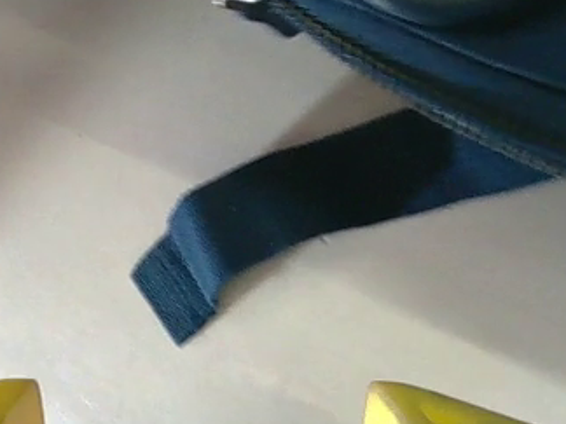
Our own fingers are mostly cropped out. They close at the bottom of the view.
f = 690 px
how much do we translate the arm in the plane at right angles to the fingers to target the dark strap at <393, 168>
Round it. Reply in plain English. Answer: Shift it 4 centimeters right and 0 centimeters up.
